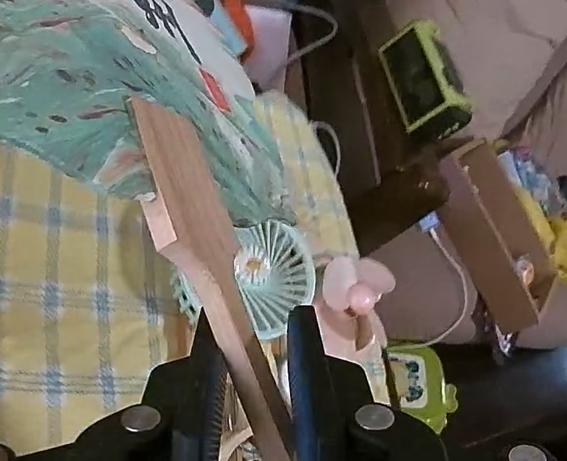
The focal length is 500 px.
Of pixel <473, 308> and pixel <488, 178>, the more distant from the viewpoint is pixel <488, 178>.
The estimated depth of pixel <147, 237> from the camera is 29.8 cm.
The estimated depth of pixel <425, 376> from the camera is 87.1 cm.
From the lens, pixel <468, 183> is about 87.6 cm away.
